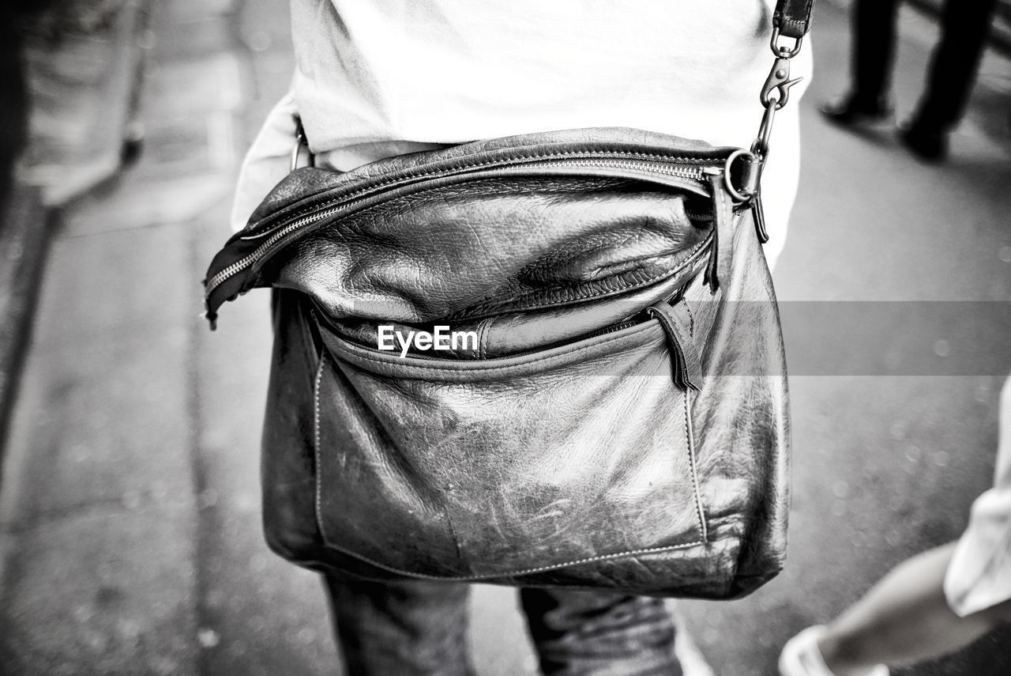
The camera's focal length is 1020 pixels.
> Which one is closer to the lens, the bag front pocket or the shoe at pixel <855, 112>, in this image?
The bag front pocket.
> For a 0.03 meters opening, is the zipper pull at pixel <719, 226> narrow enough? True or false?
True.
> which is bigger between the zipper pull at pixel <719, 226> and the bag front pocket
The bag front pocket.
